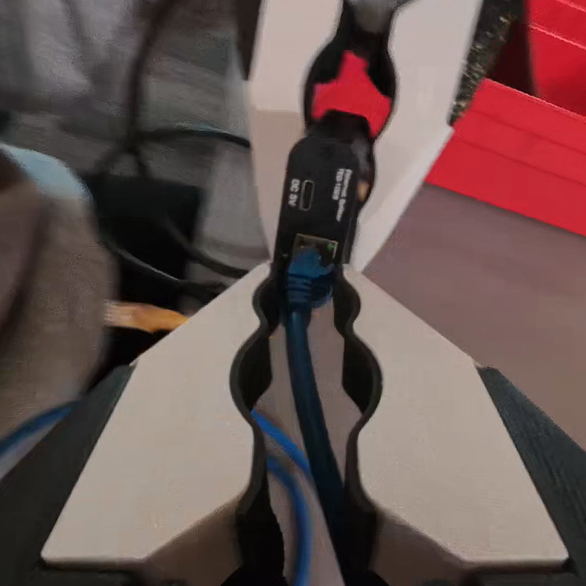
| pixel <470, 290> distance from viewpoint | 0.37 m |
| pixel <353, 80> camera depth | 0.35 m |
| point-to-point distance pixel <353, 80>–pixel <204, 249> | 0.15 m |
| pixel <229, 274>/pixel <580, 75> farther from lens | pixel <580, 75> |
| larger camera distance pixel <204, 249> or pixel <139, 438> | pixel <204, 249> |
